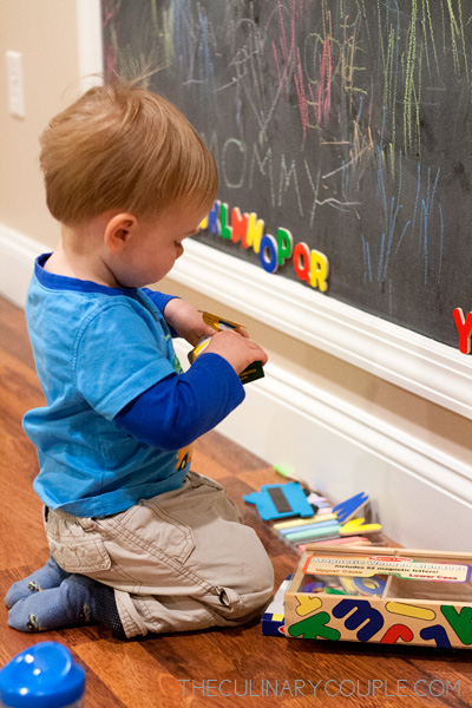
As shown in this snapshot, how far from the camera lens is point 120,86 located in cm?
108

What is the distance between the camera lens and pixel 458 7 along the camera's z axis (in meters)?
1.15

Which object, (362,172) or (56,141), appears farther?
(362,172)

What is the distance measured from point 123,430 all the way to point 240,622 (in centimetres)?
30

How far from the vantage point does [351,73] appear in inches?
52.5

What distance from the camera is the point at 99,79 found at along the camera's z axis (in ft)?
6.49

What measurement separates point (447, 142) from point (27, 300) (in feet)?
1.88

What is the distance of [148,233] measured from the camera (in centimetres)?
106

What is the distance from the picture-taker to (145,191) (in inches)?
40.6

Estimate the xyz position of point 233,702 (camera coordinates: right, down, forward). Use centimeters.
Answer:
(0, 39, 104)

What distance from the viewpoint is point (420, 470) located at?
4.38 ft

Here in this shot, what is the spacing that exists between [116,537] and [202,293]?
0.70m

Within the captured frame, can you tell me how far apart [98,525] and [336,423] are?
1.57 ft

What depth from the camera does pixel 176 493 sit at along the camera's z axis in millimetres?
1201

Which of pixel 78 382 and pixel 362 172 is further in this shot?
pixel 362 172

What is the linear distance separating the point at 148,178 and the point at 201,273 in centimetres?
71

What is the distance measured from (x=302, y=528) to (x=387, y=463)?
16 cm

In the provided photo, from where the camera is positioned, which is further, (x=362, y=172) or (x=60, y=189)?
(x=362, y=172)

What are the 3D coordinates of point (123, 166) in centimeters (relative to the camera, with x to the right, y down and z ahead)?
(-12, -20, 102)

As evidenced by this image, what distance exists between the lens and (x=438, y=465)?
131 cm

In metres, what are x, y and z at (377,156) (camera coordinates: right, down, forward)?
(0.20, -0.28, 1.31)
